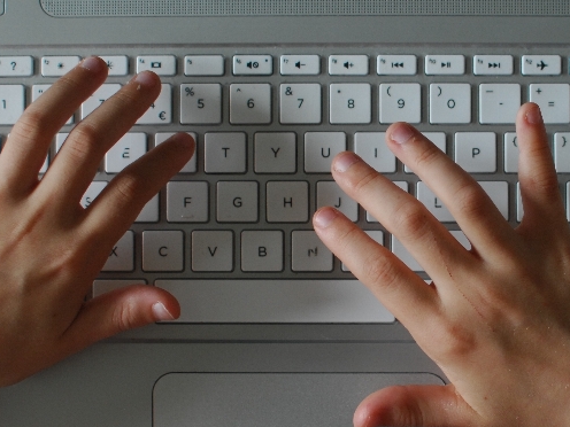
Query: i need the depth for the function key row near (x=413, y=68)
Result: About 333 millimetres.
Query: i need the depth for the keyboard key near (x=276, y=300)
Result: About 328 millimetres.
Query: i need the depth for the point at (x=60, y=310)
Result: About 312 millimetres.
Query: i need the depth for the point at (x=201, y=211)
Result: About 331 millimetres.
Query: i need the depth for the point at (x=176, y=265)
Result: About 329 millimetres.
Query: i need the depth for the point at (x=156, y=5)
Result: About 336 millimetres.
